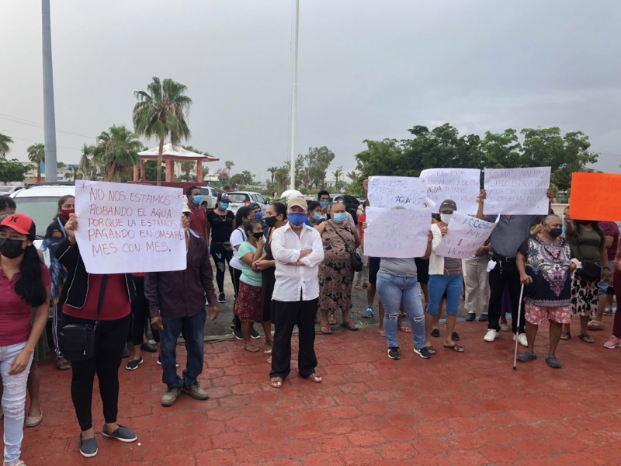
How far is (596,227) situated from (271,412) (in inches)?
206

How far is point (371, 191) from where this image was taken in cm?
534

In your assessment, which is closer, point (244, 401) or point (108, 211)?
point (108, 211)

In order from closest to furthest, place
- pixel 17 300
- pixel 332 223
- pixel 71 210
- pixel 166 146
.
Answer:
pixel 17 300, pixel 71 210, pixel 332 223, pixel 166 146

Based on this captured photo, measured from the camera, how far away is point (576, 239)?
241 inches

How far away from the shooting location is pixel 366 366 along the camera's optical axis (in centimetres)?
497

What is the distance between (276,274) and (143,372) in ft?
6.11

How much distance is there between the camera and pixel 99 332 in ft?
10.7

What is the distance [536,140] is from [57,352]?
3172 cm

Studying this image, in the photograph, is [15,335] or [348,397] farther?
[348,397]

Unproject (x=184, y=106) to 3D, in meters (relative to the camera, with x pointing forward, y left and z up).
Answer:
(32.34, 9.48, 9.53)

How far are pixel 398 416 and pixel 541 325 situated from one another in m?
3.90

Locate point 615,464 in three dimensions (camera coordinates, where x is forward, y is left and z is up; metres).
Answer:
(3.22, -2.29, -1.73)

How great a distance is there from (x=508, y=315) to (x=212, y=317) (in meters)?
5.10

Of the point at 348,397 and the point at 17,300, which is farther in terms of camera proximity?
the point at 348,397

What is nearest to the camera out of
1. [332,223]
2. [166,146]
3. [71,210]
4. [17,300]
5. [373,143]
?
[17,300]

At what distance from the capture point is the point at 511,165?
28.6 m

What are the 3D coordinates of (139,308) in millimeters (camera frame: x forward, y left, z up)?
(4855, 1930, -853)

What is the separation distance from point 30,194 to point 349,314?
210 inches

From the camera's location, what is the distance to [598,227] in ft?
20.1

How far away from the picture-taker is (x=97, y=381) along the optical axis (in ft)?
14.9

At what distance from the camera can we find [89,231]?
3.16 m

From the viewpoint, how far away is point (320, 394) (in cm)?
430
